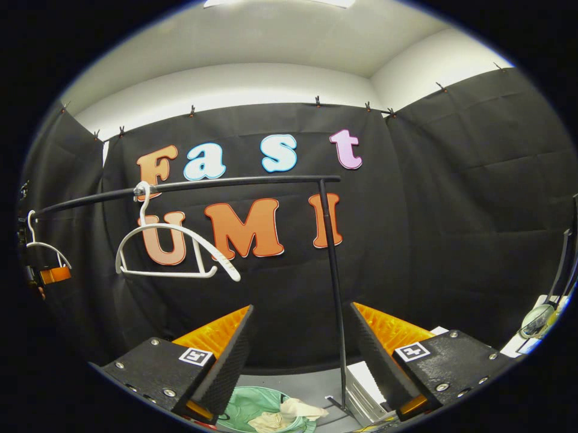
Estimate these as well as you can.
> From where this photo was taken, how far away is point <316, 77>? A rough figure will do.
56 in
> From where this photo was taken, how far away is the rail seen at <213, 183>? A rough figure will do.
16 in
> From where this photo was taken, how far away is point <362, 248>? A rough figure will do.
44 in
